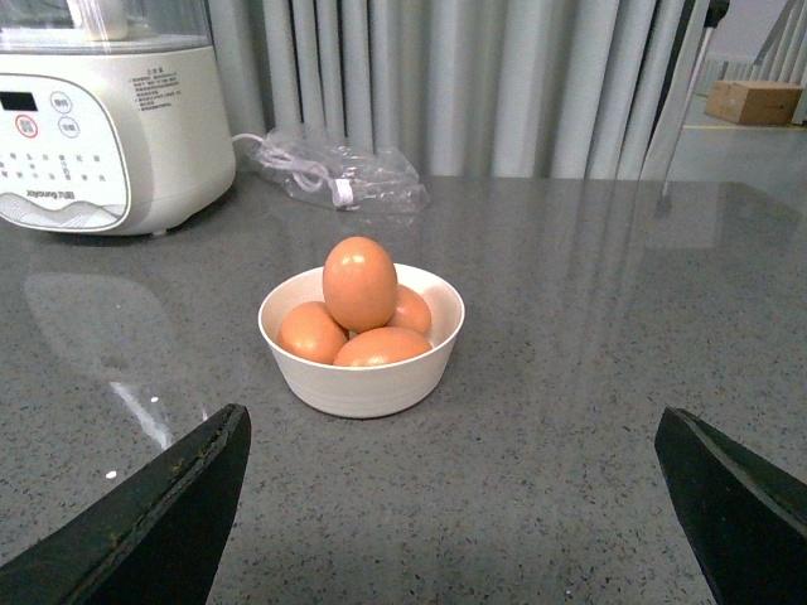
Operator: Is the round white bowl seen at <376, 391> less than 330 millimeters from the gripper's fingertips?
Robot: Yes
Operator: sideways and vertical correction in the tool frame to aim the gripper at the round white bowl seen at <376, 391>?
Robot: 23 millimeters to the left; 98 millimeters down
